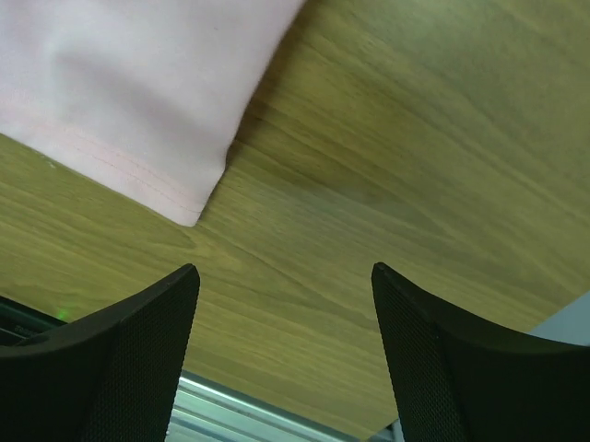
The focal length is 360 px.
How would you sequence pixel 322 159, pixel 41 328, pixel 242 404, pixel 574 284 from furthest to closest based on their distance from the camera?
1. pixel 242 404
2. pixel 41 328
3. pixel 574 284
4. pixel 322 159

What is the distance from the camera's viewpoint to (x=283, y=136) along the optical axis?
0.161 m

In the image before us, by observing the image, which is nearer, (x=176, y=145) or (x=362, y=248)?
(x=176, y=145)

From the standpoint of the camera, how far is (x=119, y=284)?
0.737 ft

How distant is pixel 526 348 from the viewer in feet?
0.201

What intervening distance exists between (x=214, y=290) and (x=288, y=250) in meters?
0.056

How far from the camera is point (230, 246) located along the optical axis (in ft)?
0.650

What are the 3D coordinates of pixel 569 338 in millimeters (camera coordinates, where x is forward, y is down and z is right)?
(209, 68, 159)

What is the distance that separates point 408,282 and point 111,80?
0.147m

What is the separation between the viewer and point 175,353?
0.120 meters

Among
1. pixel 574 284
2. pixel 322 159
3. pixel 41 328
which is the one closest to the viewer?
pixel 322 159

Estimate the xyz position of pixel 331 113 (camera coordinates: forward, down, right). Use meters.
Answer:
(0.153, -0.046, 0.014)

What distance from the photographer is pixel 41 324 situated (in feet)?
0.835

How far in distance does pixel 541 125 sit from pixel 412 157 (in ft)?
0.171

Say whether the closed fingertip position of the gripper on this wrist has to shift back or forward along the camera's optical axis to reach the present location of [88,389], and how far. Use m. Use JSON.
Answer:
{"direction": "back", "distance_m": 0.077}

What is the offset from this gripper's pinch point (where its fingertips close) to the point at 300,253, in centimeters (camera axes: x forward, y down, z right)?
(4.7, -0.3, 0.7)

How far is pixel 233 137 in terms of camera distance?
0.163m

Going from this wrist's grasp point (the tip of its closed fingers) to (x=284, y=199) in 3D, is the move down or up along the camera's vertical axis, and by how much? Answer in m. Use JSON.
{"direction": "up", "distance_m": 0.031}

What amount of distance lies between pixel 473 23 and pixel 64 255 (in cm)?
24.0

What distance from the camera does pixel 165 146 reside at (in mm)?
168

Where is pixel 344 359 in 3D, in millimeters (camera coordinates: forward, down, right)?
(242, 92, 31)

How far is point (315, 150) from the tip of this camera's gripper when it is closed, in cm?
5.6

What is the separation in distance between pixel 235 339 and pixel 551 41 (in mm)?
226

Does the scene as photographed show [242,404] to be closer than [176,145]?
No

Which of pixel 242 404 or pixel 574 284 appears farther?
pixel 242 404

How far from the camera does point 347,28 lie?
0.443 ft

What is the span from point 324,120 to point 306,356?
162 mm
